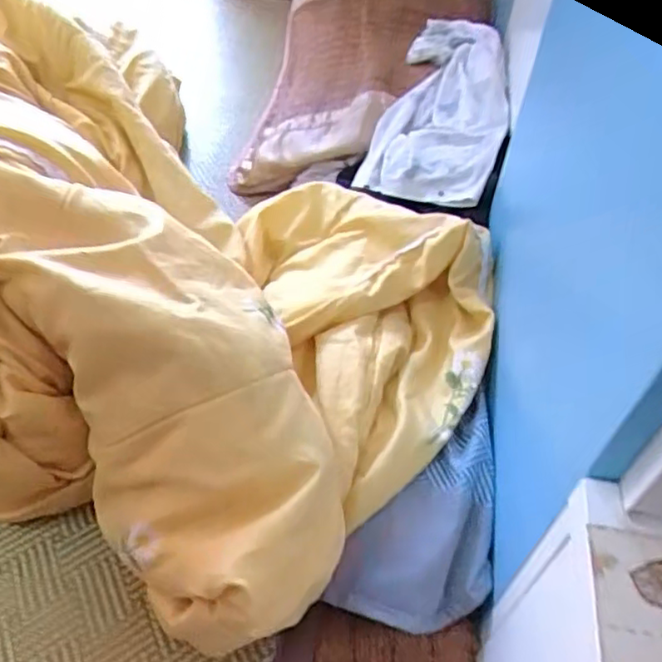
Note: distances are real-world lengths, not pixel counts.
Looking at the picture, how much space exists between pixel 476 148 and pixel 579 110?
0.439 ft

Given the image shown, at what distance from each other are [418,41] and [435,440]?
66.6 centimetres

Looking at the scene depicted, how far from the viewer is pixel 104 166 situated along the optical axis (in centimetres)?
55.4

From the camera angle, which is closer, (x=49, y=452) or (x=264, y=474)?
(x=264, y=474)

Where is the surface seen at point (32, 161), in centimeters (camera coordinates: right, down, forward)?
(-23.6, -13.4, 51.6)

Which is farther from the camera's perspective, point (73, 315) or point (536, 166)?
point (536, 166)

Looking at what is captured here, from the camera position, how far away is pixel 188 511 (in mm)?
457

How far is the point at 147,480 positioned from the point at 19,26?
1.586ft

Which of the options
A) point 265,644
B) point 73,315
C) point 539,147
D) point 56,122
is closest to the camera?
point 73,315

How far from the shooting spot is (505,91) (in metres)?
0.836

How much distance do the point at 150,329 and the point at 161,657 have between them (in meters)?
0.263

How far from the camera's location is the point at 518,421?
1.969 ft

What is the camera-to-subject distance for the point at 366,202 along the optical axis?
69.2 centimetres

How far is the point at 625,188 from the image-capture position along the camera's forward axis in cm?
67.0

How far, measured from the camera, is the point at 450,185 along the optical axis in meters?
0.728

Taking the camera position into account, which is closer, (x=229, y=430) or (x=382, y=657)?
(x=229, y=430)

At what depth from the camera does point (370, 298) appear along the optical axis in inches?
23.89

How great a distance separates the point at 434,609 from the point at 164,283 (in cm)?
31.9

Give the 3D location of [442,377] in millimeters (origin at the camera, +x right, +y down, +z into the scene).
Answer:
(100, 42, 586)

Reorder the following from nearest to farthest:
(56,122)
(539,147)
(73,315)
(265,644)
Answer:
(73,315)
(265,644)
(56,122)
(539,147)

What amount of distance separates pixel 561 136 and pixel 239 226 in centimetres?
34.0

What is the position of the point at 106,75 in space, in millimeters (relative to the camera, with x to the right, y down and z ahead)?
(-219, -249, 633)

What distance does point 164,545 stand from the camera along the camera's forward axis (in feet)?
1.494
